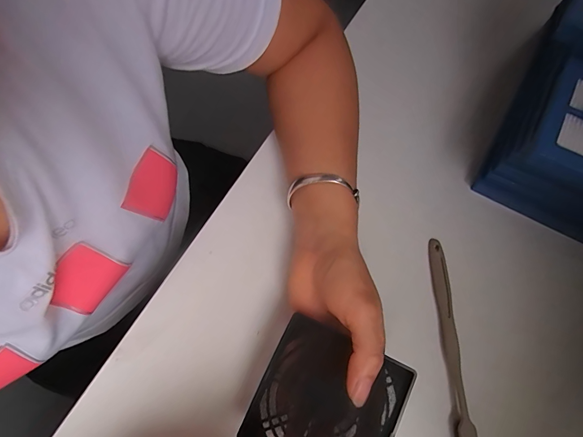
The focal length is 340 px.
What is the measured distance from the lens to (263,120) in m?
0.667

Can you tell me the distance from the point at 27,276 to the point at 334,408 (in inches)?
9.12

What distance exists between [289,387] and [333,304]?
0.072 metres

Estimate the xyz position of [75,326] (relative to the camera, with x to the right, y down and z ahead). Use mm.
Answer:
(-185, 93, 298)

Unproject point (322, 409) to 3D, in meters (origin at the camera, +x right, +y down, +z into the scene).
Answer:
(0.022, 0.137, 0.241)

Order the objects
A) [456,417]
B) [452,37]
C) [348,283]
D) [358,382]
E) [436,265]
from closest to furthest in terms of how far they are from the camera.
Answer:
[358,382], [348,283], [456,417], [436,265], [452,37]

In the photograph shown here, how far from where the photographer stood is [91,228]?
0.892 feet

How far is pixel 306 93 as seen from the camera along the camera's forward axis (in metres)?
0.323

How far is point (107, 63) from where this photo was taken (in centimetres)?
20.5

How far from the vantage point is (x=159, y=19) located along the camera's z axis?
0.209 metres

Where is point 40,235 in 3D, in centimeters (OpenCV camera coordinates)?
(-16.9, 1.2, 23.7)

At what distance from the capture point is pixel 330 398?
0.794ft

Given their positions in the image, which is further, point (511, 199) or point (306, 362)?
point (511, 199)

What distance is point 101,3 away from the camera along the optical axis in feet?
0.594

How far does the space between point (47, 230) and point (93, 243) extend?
46 mm

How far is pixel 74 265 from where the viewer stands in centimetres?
27.9

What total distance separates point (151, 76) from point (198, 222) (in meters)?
0.320

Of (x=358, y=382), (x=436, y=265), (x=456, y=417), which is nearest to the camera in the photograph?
(x=358, y=382)

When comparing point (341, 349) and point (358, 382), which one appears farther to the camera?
point (341, 349)

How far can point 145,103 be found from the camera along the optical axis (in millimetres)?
248

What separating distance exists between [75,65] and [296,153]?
186 millimetres

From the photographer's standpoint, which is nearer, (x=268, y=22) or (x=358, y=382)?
(x=358, y=382)

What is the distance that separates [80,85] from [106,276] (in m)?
0.167
